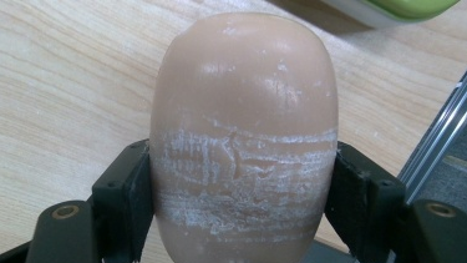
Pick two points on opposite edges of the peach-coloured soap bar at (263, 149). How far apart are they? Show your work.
Actual size: about 5.4 cm
Edges: (149, 145), (336, 153)
Size in the image = sqrt((336 - 149)^2 + (153 - 145)^2) = 187 px
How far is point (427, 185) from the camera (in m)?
0.95
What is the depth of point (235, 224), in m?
0.08
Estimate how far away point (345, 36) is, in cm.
13.9
